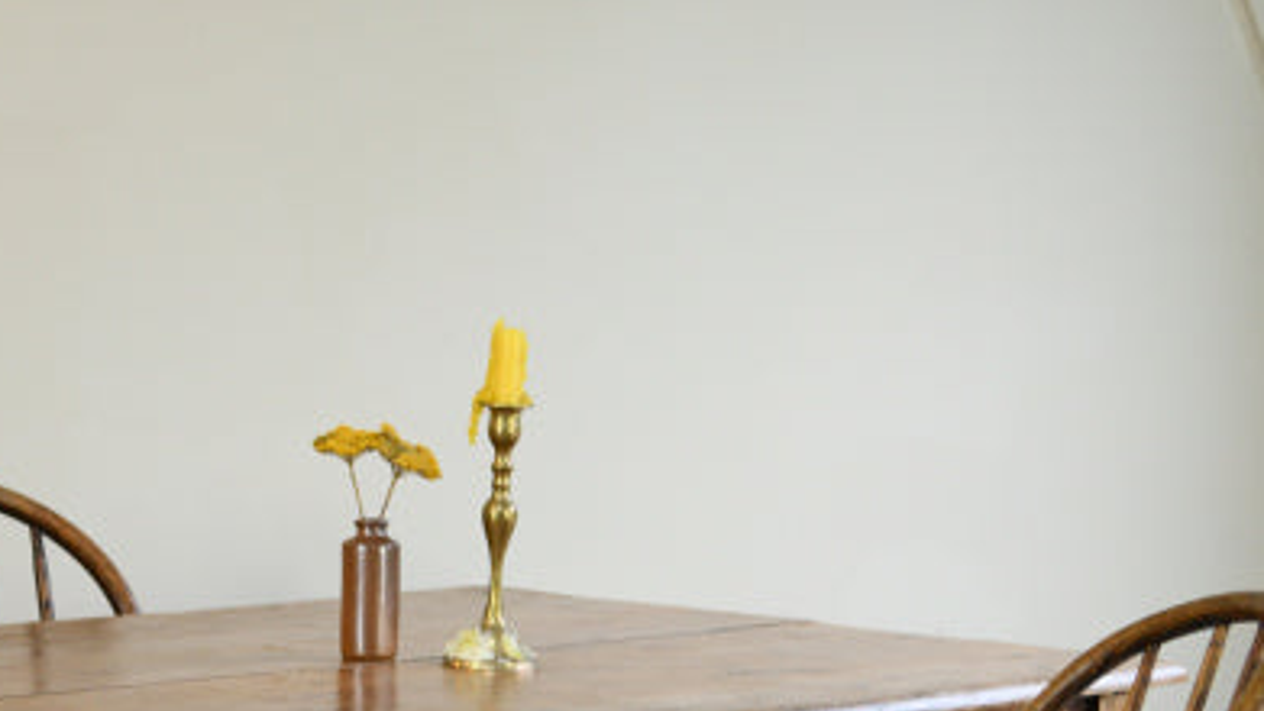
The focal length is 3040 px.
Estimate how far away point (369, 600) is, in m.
2.91
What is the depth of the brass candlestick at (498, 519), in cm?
289.5
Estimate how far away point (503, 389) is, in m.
2.85
